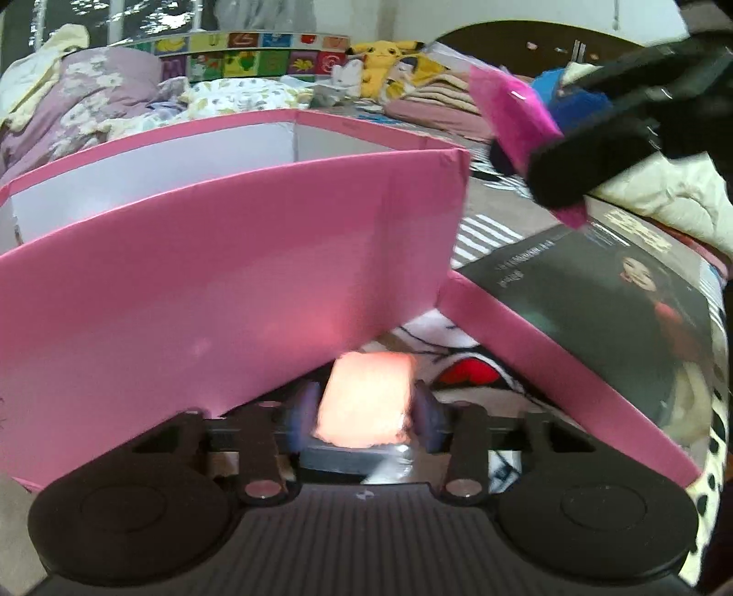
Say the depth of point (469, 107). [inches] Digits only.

34.6

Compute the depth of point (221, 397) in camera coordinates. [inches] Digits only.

5.5

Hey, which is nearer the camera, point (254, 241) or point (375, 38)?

point (254, 241)

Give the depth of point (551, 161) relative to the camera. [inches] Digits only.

2.7

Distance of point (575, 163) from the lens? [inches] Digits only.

2.5

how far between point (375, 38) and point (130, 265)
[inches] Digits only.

84.4

